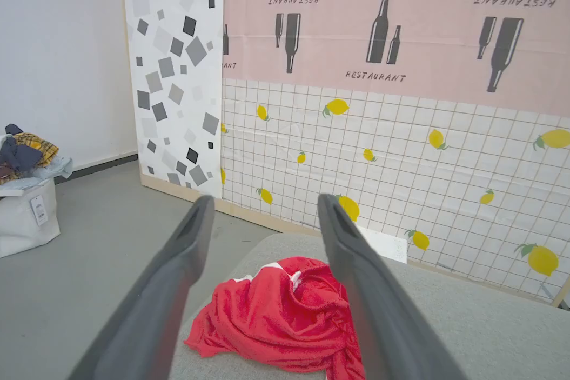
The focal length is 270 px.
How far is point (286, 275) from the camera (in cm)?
34.8
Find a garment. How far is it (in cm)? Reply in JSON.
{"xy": [275, 319], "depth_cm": 29.4}
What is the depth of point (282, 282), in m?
0.336
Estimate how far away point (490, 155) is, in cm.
73.6
